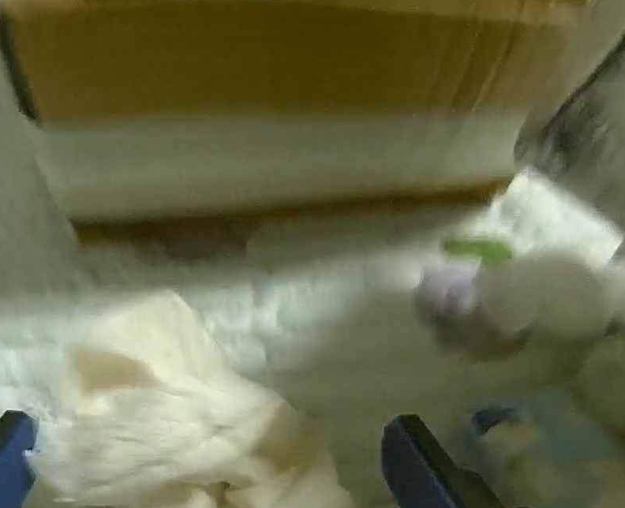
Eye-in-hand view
Depth check: which is nearer the camera, the light blue packet near (566, 453) or the crumpled cream cloth near (211, 469)?
Answer: The crumpled cream cloth
How far does the open cardboard box near (259, 75) lie from the point of view of this shot, in metres?
Answer: 0.126 meters
Please determine whether the point at (387, 120) is closer to the camera than the point at (415, 484).
Answer: No
Estimate depth: the point at (435, 420). Report lengths in metres.
Answer: 0.149 meters
Guess how far the point at (208, 124) is from the lens. Report lengths in metres.
Answer: 0.136 meters
